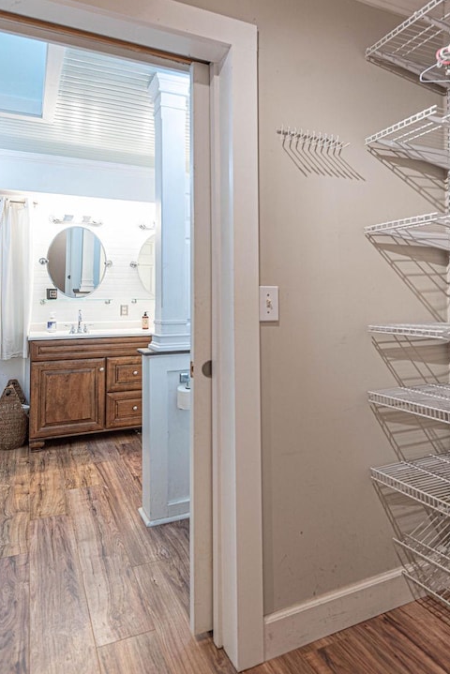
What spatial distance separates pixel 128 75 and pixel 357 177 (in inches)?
70.8

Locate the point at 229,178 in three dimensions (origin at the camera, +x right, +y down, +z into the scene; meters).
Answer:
(0.02, -0.54, 1.48)

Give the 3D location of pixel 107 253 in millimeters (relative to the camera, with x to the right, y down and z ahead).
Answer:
(-1216, -878, 4657)

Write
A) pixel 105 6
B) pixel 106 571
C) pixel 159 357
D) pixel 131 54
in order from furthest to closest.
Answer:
pixel 159 357, pixel 106 571, pixel 131 54, pixel 105 6

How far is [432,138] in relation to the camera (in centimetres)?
184

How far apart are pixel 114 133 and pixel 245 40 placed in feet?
8.56

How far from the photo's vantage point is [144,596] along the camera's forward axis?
1963 millimetres

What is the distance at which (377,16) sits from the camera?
5.50ft

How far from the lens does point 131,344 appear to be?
13.4ft

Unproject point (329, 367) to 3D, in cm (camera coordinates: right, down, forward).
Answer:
(39, 11, 167)

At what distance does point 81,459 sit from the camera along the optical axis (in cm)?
357

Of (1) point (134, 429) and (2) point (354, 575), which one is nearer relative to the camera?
(2) point (354, 575)

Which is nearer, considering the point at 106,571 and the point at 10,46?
the point at 106,571

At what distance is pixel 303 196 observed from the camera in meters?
1.58

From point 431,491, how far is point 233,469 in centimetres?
74

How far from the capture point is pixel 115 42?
4.61 feet

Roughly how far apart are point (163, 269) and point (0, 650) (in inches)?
70.6

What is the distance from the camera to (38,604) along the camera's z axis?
1924mm

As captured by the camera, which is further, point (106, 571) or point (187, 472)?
point (187, 472)

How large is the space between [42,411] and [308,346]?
285 cm

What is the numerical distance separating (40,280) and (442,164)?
3.76 m

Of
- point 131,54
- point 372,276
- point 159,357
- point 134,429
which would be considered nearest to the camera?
point 131,54

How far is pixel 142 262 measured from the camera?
4.80 m
